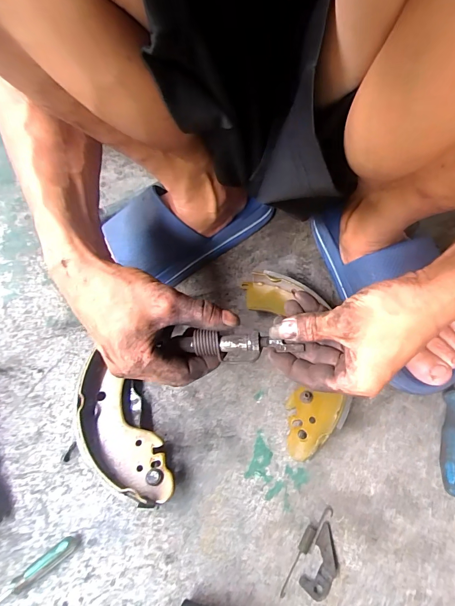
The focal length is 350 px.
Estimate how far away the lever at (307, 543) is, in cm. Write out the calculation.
Endpoints: (330, 505), (280, 597)
Physical size ≈ 9.0 cm
Apparent size = √((330 - 280)² + (597 - 505)²) = 105 px
Depth = focal length · physical size / apparent size = 350 · 9.0 / 105 = 30.0 cm
